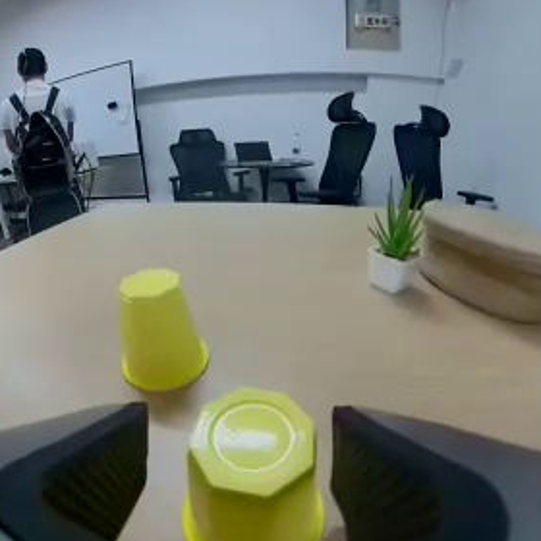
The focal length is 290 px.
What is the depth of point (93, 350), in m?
0.25
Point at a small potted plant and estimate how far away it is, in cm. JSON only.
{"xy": [397, 238], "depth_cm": 30.3}
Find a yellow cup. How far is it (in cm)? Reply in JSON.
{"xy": [165, 352], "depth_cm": 20.3}
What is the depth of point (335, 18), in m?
1.89
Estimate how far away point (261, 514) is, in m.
0.07
